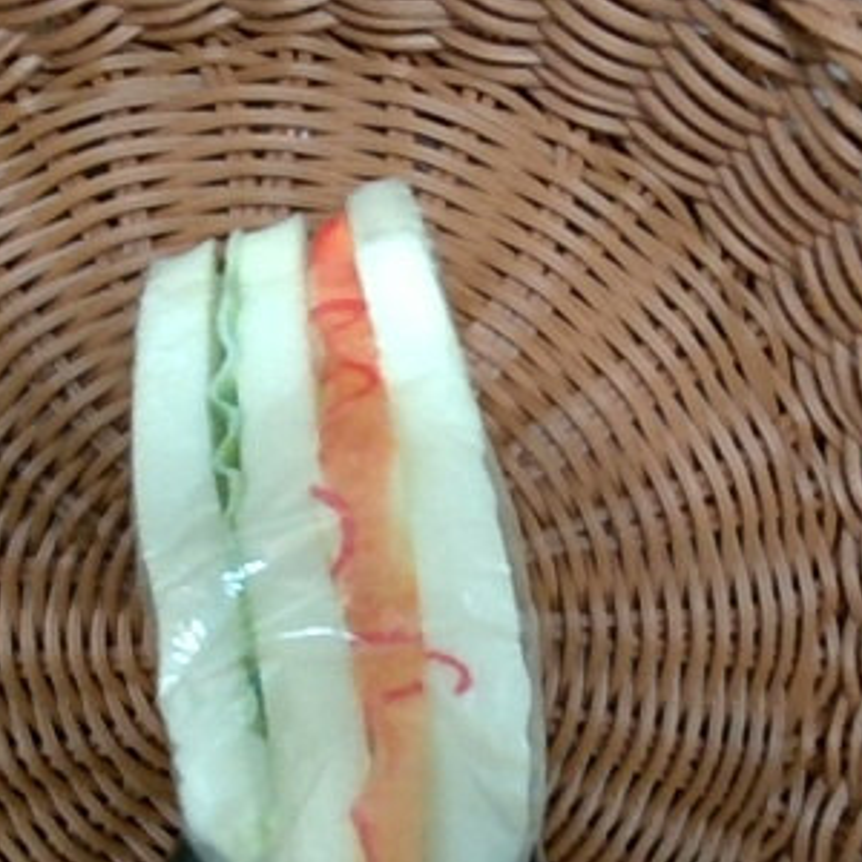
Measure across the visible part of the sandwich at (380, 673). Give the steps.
Actual size ~ 4.7 cm
Endpoints: (160, 694), (537, 659)
Size in the image = sqrt((537 - 160)**2 + (694 - 659)**2) = 379 px
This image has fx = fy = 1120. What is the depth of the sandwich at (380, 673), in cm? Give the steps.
Distance = focal length * actual size / size in the image = 1120 * 4.7 / 379 = 13.9 cm
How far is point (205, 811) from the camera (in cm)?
13.5
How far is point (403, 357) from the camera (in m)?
0.151
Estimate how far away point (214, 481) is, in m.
0.147
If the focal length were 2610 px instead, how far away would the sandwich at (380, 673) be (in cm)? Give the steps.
Distance = focal length * actual size / size in the image = 2610 * 4.7 / 379 = 32.4 cm
